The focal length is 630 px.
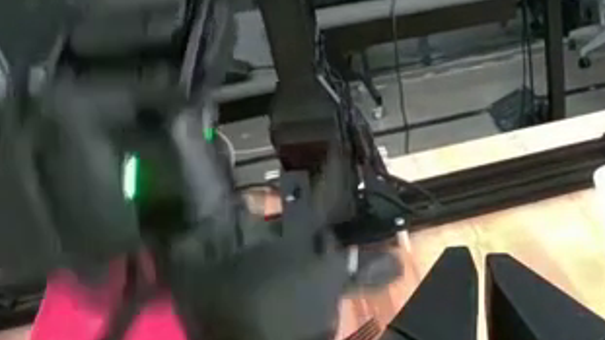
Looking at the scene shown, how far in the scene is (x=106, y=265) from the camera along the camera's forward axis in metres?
0.269

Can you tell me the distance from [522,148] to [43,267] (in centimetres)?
62.0

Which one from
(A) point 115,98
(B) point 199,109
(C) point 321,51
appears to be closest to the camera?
(A) point 115,98

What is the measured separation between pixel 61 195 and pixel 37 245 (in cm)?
2.1

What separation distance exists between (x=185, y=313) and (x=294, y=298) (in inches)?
1.92

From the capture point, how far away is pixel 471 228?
638 mm

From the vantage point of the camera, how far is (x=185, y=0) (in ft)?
1.034

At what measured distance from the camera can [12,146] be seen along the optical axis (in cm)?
26.1

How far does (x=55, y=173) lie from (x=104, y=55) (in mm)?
67

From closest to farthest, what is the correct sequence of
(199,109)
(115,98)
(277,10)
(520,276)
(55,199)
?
(520,276) < (55,199) < (115,98) < (199,109) < (277,10)

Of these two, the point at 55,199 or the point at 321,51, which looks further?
the point at 321,51

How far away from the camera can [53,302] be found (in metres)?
0.586

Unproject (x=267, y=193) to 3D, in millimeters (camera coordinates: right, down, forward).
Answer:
(-38, 28, 789)

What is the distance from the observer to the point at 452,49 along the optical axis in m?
3.570

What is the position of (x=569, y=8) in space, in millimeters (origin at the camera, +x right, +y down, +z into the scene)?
(1548, -948, 3446)

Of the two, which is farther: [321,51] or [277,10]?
[321,51]

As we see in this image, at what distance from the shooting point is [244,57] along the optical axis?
113.0 centimetres

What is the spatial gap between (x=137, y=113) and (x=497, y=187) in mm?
487

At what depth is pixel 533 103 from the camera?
2.816 meters

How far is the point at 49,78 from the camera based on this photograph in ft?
0.864

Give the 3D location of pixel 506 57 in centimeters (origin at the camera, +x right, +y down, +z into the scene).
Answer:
(122.4, -68.0, 362.3)

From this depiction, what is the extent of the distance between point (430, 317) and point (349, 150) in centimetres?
55.2

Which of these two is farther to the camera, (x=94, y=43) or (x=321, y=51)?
(x=321, y=51)
